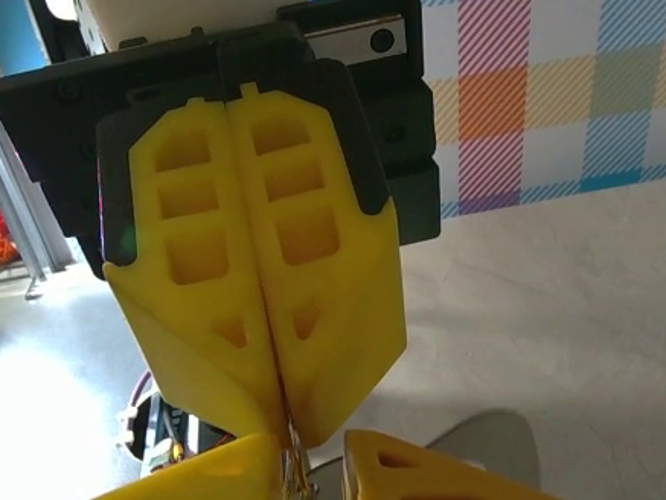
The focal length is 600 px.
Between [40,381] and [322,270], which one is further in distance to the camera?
[40,381]

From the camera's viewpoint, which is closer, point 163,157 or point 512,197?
point 163,157

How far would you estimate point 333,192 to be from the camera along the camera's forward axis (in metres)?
0.103

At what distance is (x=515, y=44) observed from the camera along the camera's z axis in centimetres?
72.4

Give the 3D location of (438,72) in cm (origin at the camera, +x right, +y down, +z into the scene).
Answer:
(12.6, -21.4, 72.5)

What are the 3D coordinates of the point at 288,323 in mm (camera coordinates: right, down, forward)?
(-7, 11, 91)

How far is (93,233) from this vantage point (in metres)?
0.153

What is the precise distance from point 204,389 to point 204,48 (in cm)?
7.6

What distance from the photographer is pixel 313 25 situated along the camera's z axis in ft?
0.466

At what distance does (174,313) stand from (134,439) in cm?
48.1

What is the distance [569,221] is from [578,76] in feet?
0.611

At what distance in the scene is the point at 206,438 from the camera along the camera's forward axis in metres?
0.502

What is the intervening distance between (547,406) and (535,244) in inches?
9.57

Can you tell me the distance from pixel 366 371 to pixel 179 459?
1.435 ft

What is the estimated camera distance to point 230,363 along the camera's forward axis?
0.089 metres

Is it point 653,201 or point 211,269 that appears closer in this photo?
point 211,269

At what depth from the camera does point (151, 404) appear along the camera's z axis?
55.7 cm

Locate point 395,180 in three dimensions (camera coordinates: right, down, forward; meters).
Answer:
(0.016, -0.018, 0.157)

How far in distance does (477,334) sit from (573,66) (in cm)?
38.4

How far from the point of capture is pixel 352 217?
0.100m

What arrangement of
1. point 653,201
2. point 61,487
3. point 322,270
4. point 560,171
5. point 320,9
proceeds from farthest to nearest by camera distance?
point 560,171 > point 653,201 > point 61,487 > point 320,9 > point 322,270

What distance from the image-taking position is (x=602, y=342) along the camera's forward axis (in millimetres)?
563

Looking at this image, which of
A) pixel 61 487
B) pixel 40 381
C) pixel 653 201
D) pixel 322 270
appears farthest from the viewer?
pixel 653 201
